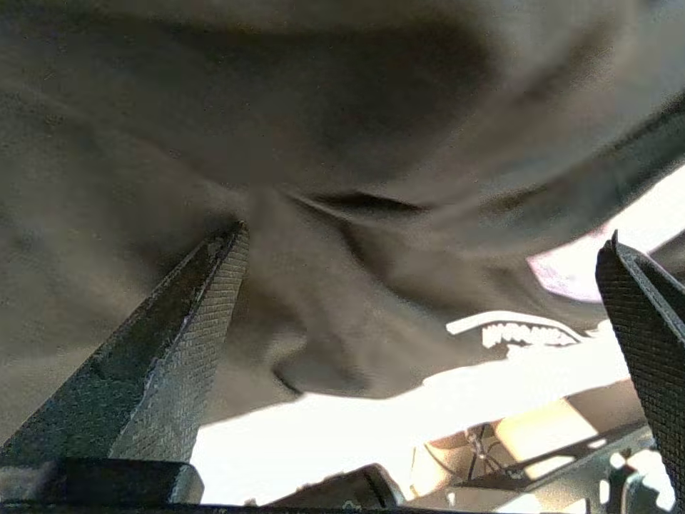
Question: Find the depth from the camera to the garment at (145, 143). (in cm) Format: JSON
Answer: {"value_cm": 11}

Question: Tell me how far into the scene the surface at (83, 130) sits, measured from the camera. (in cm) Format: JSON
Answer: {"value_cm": 10}

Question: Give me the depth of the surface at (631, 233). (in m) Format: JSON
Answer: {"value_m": 0.17}

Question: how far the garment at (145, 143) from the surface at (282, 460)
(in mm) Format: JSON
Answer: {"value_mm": 153}

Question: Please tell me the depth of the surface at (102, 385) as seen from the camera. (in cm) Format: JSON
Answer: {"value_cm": 8}

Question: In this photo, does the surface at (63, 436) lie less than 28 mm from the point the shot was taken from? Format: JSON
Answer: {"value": false}

